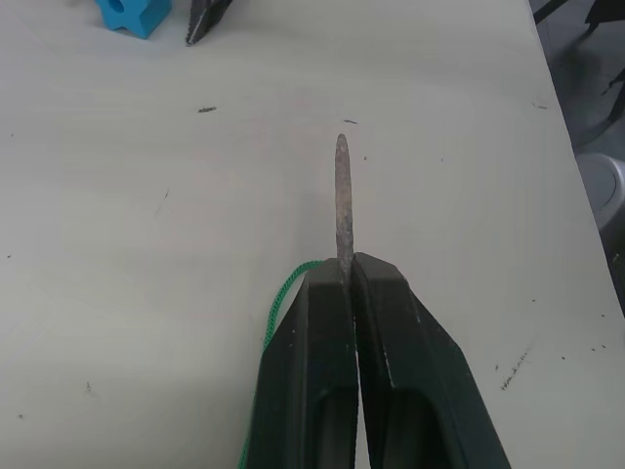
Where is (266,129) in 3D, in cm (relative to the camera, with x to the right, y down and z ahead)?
(-2.0, -4.4, 16.3)

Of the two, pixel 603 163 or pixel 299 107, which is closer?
pixel 299 107

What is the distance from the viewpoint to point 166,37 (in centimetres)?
19.1

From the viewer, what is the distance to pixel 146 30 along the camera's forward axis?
186 mm

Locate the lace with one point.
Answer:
(343, 194)

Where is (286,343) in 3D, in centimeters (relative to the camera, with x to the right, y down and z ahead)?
(-0.5, 1.9, 6.7)

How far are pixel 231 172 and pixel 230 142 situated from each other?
0.052 ft

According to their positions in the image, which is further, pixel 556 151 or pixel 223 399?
pixel 556 151

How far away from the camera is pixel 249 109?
0.168 metres

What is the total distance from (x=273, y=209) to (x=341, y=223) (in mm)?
37

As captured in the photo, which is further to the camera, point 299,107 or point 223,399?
point 299,107

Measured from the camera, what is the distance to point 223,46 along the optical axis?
190 mm

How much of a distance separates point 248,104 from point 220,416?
0.413 feet

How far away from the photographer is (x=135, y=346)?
0.372 ft

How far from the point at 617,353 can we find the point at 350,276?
0.105m

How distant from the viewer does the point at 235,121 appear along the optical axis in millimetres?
164

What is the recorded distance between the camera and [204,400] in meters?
0.108

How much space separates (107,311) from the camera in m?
0.118
